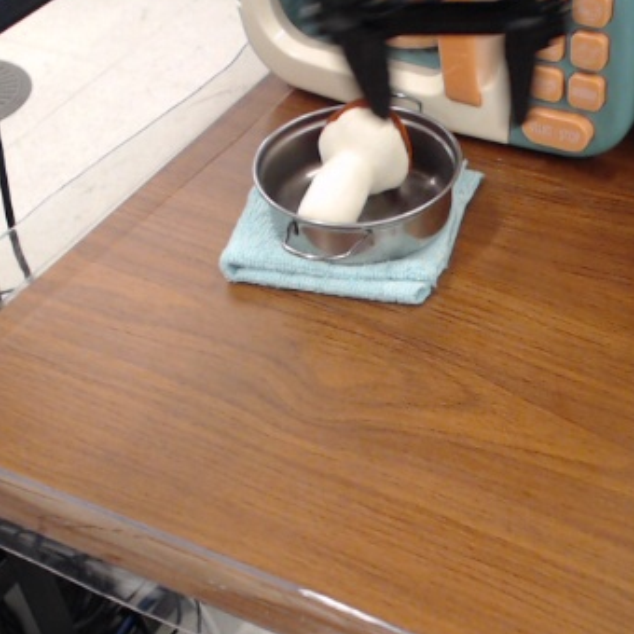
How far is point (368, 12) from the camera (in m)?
0.437
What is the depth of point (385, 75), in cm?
45.9
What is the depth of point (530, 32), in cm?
42.2
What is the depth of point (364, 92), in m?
0.454
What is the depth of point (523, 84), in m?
0.443
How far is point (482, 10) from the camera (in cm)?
43.1
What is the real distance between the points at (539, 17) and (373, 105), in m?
0.080
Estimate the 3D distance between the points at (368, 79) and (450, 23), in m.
0.040
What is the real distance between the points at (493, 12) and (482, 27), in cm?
0.7
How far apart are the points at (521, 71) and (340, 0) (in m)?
0.074
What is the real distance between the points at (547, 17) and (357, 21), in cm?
7.2
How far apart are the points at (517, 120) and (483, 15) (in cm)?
4.6
